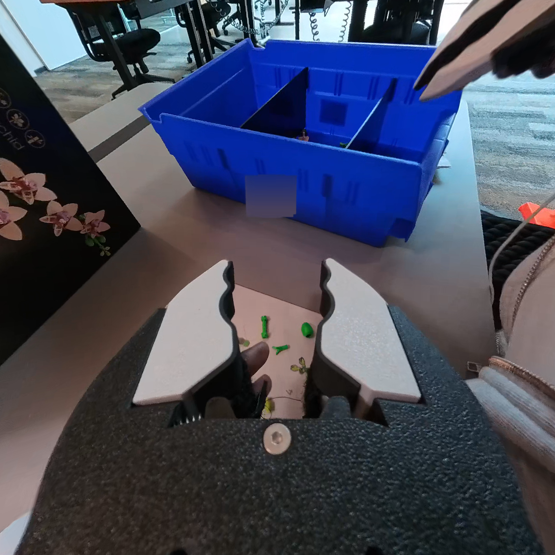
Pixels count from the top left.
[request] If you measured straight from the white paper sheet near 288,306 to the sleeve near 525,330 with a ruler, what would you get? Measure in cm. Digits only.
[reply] 16
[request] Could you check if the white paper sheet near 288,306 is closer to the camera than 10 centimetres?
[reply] No.
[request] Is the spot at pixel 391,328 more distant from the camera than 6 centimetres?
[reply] Yes.
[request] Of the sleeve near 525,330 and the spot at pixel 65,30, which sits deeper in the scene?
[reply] spot at pixel 65,30
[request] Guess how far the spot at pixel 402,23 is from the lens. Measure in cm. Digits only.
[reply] 142
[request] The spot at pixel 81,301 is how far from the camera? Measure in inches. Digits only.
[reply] 9
